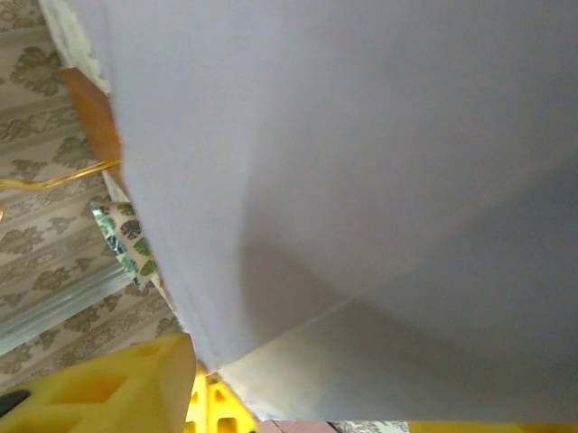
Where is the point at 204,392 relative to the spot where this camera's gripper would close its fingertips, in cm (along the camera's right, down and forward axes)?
(-4.2, 4.7, 7.0)

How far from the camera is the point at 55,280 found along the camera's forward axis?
722 mm

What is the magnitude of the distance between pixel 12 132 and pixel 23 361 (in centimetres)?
49.0

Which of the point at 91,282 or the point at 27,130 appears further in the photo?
the point at 91,282

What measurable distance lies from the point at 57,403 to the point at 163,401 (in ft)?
0.059

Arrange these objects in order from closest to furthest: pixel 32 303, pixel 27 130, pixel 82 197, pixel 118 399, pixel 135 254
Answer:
pixel 118 399
pixel 135 254
pixel 27 130
pixel 82 197
pixel 32 303

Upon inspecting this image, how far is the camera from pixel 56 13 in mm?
352

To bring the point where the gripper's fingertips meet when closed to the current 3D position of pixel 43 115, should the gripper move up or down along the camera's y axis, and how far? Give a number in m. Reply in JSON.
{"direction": "up", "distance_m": 0.176}

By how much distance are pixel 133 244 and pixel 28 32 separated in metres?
0.285

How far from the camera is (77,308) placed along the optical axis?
2.528ft

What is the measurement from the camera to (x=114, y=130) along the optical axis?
0.322 m

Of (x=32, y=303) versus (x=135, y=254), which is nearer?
(x=135, y=254)

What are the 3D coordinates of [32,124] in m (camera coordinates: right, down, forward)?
(-0.360, -0.129, 0.486)

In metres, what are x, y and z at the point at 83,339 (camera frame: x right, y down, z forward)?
(-0.443, 0.263, 0.743)

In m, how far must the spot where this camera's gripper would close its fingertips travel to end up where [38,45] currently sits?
0.517

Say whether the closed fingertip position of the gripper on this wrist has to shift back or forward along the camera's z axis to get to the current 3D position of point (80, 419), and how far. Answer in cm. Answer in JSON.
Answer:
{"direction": "back", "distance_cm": 3.5}

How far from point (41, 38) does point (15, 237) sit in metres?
0.344

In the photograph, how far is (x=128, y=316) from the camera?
788 millimetres

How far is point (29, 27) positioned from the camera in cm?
40.9

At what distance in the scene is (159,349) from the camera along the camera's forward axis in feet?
0.267

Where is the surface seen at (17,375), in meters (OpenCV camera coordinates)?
(-0.537, 0.313, 0.684)

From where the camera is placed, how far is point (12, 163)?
1.651 ft

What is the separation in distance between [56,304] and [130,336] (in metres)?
0.171

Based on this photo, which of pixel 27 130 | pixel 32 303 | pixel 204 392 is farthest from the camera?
pixel 32 303

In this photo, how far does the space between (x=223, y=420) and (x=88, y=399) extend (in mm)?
112

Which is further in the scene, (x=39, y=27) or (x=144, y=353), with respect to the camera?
(x=39, y=27)

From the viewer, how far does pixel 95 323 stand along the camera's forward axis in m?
0.766
